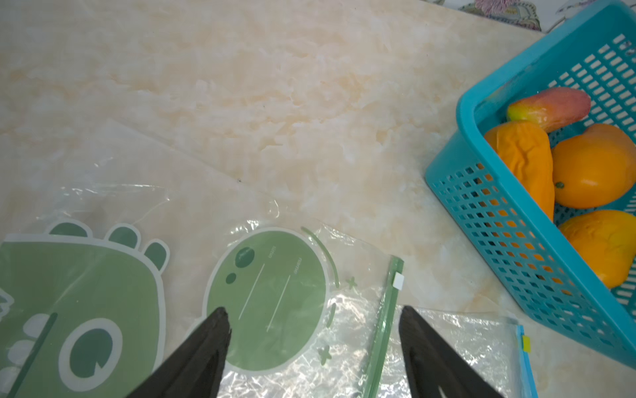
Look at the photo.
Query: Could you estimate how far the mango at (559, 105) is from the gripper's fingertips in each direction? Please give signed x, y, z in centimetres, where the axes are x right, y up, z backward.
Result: (31.6, 15.7, -19.1)
